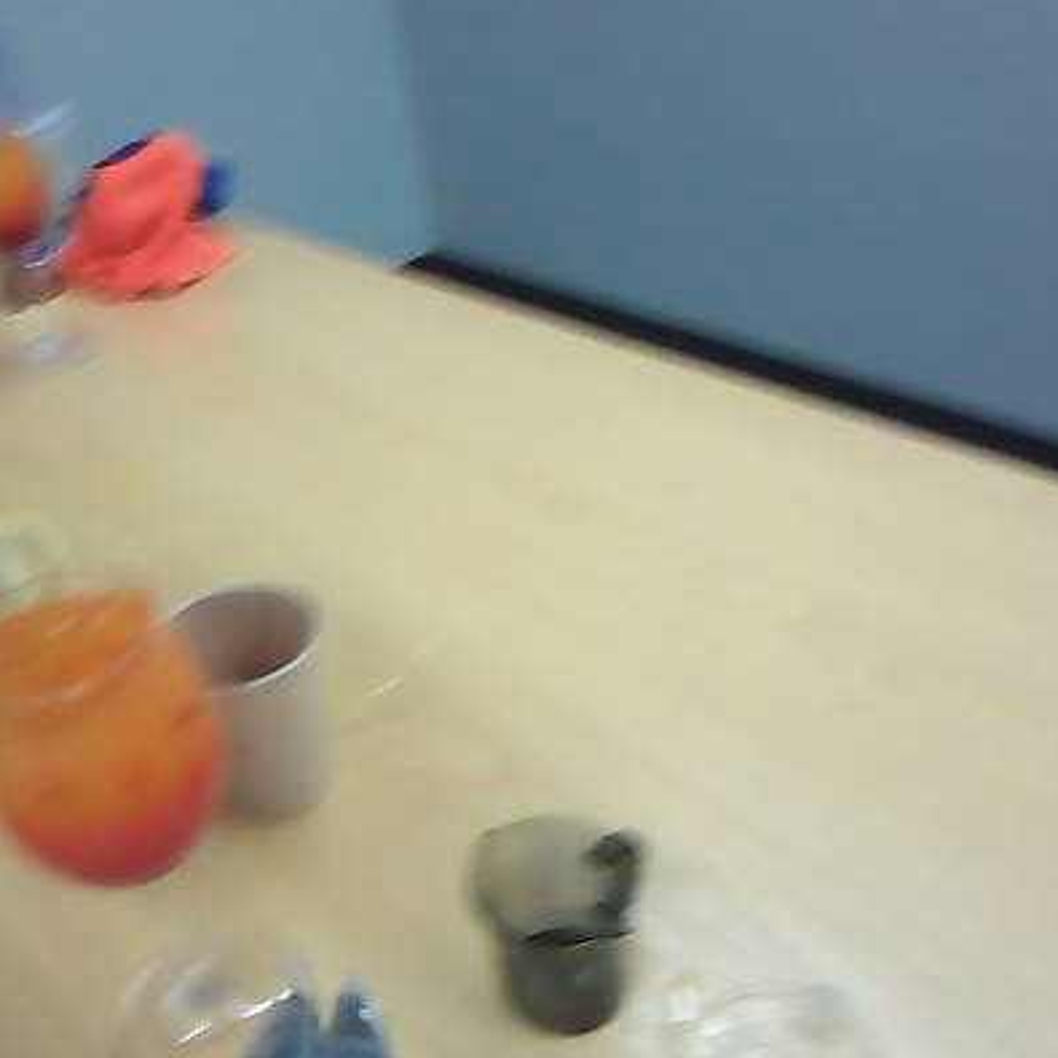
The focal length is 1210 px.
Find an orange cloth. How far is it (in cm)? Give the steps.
Pixel: (137, 239)
Edges: (60, 266), (199, 197)
Size in the image = √((199 - 60)² + (266 - 197)²) = 155 px
Actual size ≈ 14.6 cm
Distance = focal length × actual size / size in the image = 1210 × 14.6 / 155 = 114.0 cm
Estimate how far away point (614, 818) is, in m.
0.544
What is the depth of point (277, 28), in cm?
226.4
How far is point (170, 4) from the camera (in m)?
2.102
